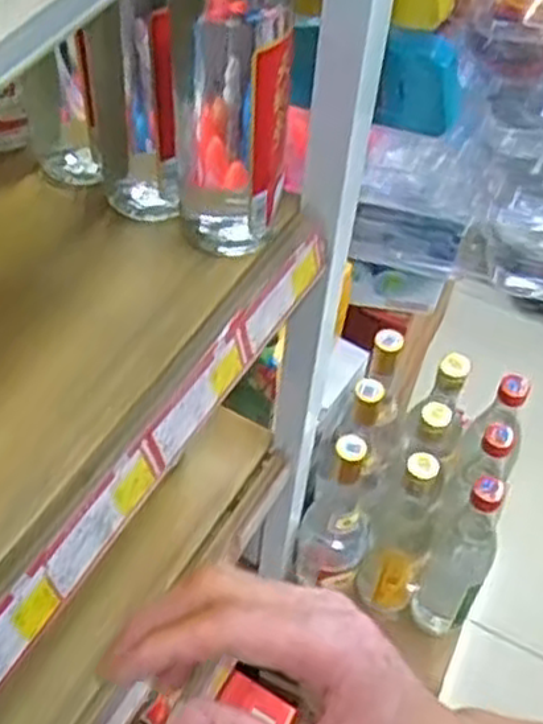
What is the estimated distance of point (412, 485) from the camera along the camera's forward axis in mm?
882

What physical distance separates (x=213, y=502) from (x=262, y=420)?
0.469ft

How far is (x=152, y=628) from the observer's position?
35.5 centimetres

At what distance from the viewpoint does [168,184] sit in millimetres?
557

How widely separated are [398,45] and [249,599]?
326mm

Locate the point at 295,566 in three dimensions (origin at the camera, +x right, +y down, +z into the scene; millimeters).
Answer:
(28, 243, 1075)

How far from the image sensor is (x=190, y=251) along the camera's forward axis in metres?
0.569

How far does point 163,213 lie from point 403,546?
53.9cm

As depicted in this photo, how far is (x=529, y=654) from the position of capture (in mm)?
1712

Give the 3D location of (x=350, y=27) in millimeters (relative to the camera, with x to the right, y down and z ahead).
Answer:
(43, -181, 491)

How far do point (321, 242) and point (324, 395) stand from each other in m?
0.496

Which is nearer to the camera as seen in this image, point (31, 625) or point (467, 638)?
point (31, 625)

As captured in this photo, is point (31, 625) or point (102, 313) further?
point (102, 313)

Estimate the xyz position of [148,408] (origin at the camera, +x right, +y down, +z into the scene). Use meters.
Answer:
(-0.070, 0.027, 0.509)

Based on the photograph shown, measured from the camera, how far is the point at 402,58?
1.718ft

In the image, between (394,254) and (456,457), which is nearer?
(394,254)

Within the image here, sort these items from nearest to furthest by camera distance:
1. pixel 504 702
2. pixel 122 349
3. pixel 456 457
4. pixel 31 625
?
1. pixel 31 625
2. pixel 122 349
3. pixel 456 457
4. pixel 504 702

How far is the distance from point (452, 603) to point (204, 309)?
588 mm

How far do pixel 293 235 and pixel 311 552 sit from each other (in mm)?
547

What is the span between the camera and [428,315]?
109.5cm

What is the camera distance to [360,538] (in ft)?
3.286

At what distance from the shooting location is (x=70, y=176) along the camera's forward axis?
62.7 centimetres

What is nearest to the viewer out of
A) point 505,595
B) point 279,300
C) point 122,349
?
point 122,349
